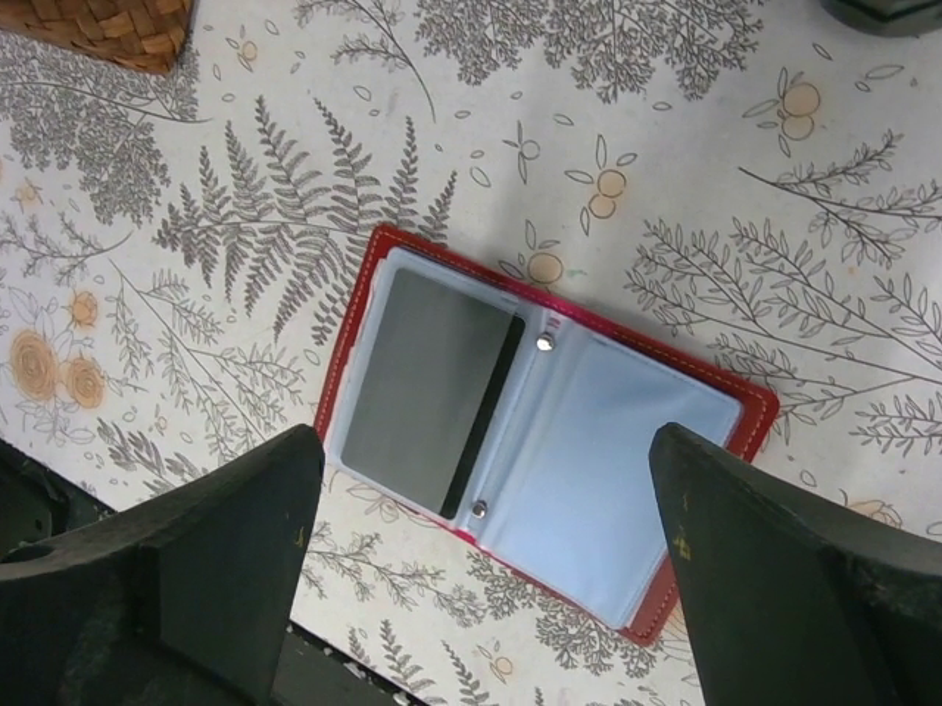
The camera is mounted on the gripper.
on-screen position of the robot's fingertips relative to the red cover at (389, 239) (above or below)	below
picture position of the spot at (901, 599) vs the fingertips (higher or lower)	lower
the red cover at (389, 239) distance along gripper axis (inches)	4
